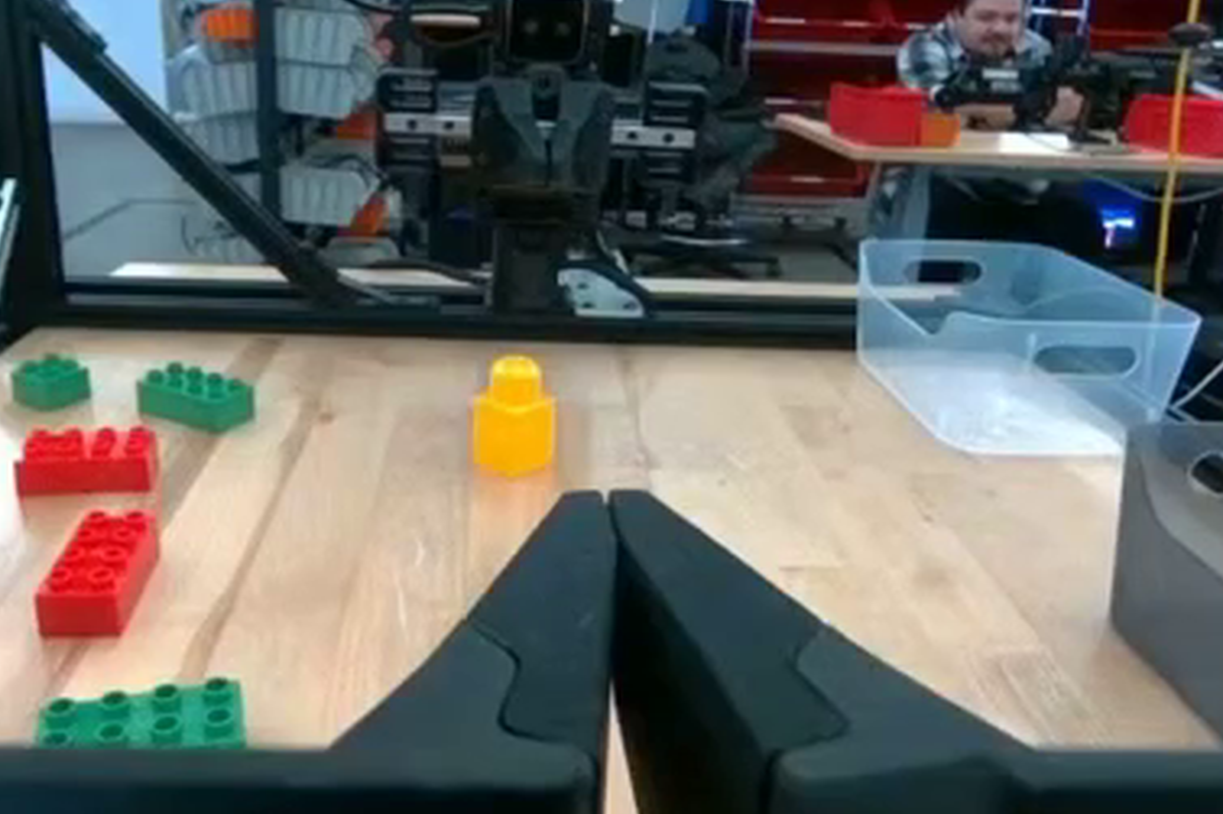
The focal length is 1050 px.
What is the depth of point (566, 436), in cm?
60.2
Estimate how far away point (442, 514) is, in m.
0.508
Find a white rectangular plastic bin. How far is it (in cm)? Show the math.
Location: (1023, 348)
Edges: (857, 342), (1184, 357)
Size in pixels = sqrt((1184 - 857)**2 + (357 - 342)**2) = 327 px
True size ~ 18.9 cm
Depth = focal length * true size / size in pixels = 1050 * 18.9 / 327 = 60.7 cm
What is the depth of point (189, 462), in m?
0.554
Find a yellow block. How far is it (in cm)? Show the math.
Location: (510, 410)
Edges: (514, 358), (514, 475)
Size in pixels = 475 - 358 = 117 px
True size ~ 6.1 cm
Depth = focal length * true size / size in pixels = 1050 * 6.1 / 117 = 54.7 cm
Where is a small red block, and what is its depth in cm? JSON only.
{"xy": [108, 559], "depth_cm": 42.0}
